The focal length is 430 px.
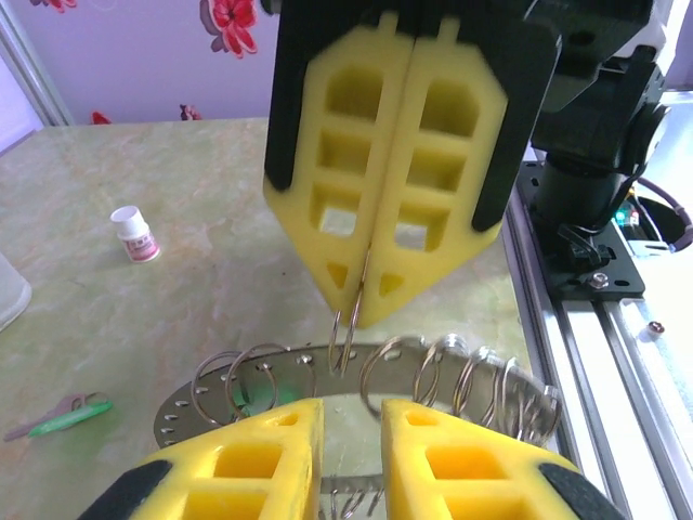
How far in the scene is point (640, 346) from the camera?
297 mm

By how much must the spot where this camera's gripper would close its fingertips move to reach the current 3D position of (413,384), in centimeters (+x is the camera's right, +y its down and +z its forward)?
(1.5, 0.1, 0.9)

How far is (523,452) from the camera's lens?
0.067m

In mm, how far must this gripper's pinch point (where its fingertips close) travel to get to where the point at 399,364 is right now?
15

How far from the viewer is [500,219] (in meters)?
0.089

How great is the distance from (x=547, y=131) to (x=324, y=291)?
0.291 meters

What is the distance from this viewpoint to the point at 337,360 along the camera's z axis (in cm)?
10.3

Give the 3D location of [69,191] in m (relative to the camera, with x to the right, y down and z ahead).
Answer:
(-0.355, -0.088, 0.541)

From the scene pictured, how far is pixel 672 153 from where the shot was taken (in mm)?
479

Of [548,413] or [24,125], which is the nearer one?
[548,413]

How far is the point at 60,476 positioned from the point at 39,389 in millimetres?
81

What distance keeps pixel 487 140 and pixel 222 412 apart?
92 millimetres

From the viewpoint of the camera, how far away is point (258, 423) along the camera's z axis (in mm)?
77

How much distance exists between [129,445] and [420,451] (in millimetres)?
276

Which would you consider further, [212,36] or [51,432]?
[212,36]

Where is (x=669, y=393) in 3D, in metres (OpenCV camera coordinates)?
(0.206, 0.086, 0.269)

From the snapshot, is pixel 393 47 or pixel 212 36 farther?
pixel 212 36

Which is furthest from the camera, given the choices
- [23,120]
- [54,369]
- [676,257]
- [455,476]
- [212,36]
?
[23,120]

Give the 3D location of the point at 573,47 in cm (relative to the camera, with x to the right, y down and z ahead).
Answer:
(5.9, -5.5, 11.0)

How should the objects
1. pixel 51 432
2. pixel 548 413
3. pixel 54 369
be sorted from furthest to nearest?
pixel 54 369
pixel 51 432
pixel 548 413

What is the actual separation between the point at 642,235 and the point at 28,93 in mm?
897

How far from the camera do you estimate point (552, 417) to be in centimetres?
11.4

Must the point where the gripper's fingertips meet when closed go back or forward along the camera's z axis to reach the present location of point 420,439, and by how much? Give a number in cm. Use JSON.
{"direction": "back", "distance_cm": 2.4}

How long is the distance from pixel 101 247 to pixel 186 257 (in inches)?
4.09

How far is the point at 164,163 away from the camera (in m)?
0.573

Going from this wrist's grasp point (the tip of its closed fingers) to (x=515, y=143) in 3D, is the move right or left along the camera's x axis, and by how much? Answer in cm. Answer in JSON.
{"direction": "right", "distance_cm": 3.3}

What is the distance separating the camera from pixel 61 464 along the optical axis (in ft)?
0.892
